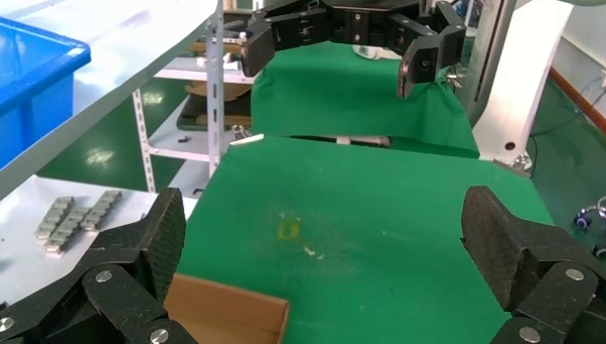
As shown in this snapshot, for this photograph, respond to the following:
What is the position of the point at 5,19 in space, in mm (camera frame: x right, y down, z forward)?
(-266, -136, 381)

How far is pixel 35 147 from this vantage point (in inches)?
13.09

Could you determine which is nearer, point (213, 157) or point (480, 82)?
point (213, 157)

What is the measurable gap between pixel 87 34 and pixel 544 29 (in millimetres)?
1675

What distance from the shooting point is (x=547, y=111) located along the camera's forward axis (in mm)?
3184

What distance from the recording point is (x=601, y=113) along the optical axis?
2.93 m

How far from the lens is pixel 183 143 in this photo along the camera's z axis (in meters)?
1.82

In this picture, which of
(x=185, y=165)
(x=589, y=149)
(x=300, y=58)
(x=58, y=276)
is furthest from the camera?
(x=589, y=149)

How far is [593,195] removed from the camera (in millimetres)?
2349

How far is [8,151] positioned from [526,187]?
32.42 inches

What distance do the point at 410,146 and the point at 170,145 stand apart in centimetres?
96.0

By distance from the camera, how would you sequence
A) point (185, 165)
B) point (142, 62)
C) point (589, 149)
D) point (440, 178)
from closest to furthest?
1. point (142, 62)
2. point (440, 178)
3. point (185, 165)
4. point (589, 149)

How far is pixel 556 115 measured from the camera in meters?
3.13

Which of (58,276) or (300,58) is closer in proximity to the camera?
(58,276)

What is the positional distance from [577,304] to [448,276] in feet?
1.88

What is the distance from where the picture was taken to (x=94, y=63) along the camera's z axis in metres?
0.48

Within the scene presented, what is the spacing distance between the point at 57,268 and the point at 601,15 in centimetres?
361.9

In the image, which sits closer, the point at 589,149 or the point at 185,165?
the point at 185,165

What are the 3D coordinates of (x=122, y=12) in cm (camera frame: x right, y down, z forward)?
(-26.1, -23.0, 62.2)

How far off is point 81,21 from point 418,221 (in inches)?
23.06

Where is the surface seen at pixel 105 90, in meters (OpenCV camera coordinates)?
(-0.195, -0.081, 0.426)

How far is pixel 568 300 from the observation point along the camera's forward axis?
3.90 inches

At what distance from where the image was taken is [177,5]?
2.271ft
